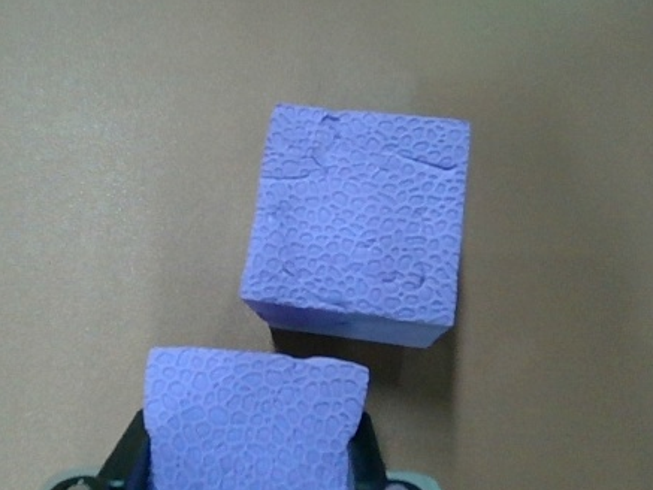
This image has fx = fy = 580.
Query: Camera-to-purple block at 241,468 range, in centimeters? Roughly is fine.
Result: 14
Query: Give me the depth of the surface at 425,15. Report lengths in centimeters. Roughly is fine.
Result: 26
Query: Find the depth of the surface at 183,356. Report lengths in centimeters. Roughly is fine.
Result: 15
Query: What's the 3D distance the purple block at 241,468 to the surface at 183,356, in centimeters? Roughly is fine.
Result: 3
